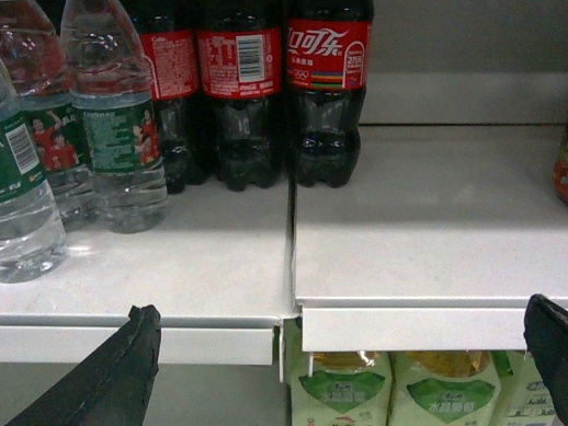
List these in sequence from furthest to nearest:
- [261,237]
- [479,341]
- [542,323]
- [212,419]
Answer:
[212,419], [261,237], [479,341], [542,323]

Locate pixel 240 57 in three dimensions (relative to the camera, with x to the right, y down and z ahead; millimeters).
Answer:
(-38, -138, 387)

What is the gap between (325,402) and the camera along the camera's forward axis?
411mm

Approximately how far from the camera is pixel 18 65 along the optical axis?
0.331 m

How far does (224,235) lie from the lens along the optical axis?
397mm

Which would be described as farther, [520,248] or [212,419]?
[212,419]

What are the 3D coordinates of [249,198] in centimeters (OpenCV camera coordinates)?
(-3.6, -1.5, 45.3)

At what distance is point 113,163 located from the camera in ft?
1.184

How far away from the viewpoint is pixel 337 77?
39.1 cm

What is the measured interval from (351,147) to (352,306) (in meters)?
0.189

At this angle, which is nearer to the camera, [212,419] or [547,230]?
[547,230]

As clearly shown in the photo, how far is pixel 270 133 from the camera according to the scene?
440 millimetres

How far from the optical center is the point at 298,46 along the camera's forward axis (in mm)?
390

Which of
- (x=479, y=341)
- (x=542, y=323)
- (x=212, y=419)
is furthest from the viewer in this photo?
(x=212, y=419)

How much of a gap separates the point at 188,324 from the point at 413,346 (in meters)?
0.162

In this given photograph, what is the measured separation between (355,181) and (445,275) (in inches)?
6.73

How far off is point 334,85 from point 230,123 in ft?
0.348

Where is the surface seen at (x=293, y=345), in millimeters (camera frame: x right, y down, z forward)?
(7, 96, 313)

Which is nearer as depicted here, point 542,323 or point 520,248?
point 542,323

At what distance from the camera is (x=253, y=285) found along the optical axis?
0.337 metres

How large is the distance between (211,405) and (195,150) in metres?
0.312

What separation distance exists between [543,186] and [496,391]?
0.220 metres

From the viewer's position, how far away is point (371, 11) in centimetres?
38.3
